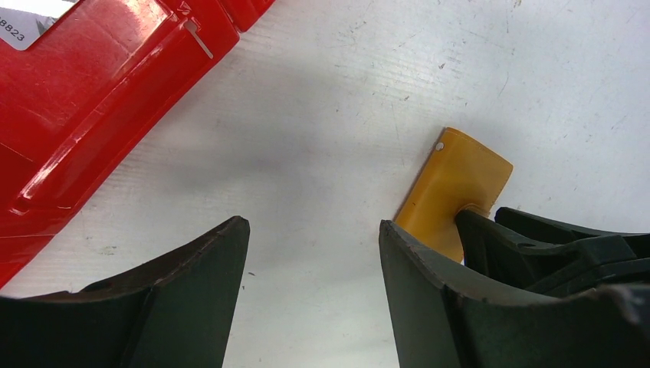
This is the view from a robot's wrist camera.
### Which way does the red tray at x=73, y=139 travel if it's shoved outward, away from the photo's middle, right or left?
Left.

### Nudging the blue-grey credit card at x=34, y=22 sideways with fingers on its right side in the camera's view: toward the gripper or away from the gripper?
Away from the gripper.

